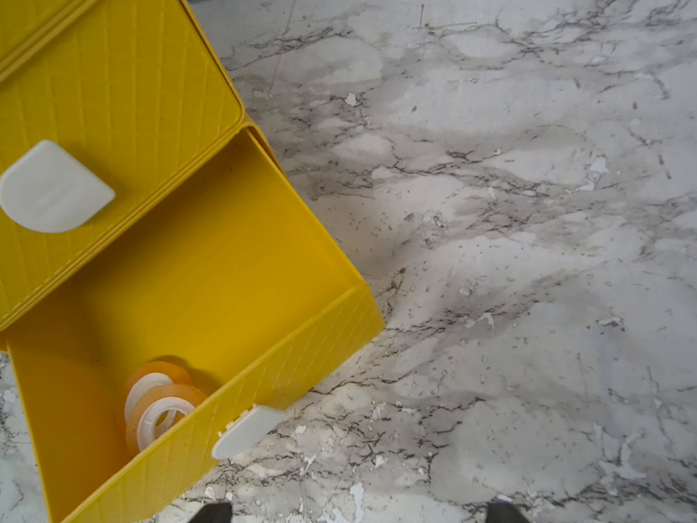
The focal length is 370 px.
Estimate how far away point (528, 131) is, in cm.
24.3
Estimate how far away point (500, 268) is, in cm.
22.0
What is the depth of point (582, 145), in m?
0.230
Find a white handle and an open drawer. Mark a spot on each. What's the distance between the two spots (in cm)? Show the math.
White handle: at (55, 187), depth: about 16.1 cm
Open drawer: at (273, 360), depth: about 17.0 cm
Offset across the image: about 11.7 cm
Depth offset = 17.0 - 16.1 = 0.9 cm
Total distance = sqrt(offset across the image^2 + depth offset^2) = sqrt(11.7^2 + 0.9^2) = 11.7 cm
